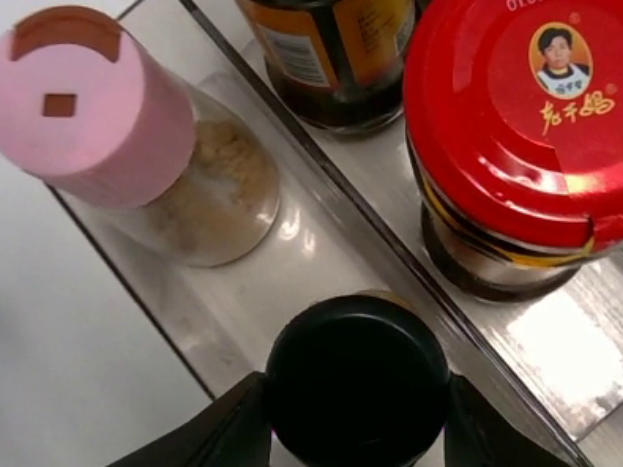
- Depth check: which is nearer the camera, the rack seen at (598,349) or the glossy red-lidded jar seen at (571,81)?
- the glossy red-lidded jar
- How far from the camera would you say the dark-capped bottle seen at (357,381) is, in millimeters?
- 134 mm
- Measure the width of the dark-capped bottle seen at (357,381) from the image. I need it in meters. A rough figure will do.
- 0.04 m
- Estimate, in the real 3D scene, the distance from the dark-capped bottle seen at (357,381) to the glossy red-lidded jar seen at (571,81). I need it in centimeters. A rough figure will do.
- 7 cm
